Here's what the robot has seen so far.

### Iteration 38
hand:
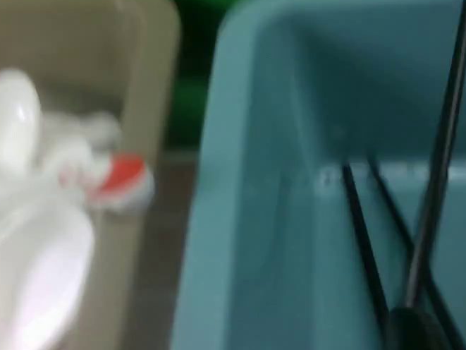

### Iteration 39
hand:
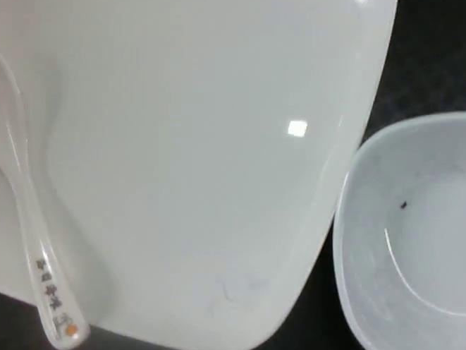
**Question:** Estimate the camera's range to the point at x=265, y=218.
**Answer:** 329mm

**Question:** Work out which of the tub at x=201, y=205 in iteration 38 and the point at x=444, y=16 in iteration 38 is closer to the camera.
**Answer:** the tub at x=201, y=205 in iteration 38

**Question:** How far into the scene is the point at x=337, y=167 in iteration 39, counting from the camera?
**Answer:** 316mm

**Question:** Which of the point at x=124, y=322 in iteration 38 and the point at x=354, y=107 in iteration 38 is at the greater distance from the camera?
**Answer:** the point at x=354, y=107 in iteration 38

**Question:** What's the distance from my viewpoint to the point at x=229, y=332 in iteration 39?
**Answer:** 307mm

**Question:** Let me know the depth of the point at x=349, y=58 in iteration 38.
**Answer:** 227mm

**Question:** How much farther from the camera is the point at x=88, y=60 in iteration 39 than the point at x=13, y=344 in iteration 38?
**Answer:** 167mm

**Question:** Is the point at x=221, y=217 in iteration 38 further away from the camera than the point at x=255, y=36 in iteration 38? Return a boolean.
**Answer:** false

